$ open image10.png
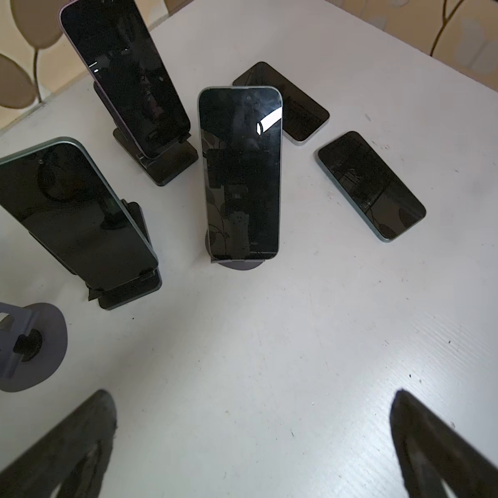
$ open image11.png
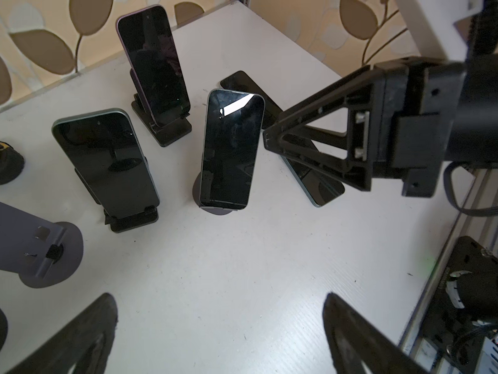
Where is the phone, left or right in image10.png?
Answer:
right
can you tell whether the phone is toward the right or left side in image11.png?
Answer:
left
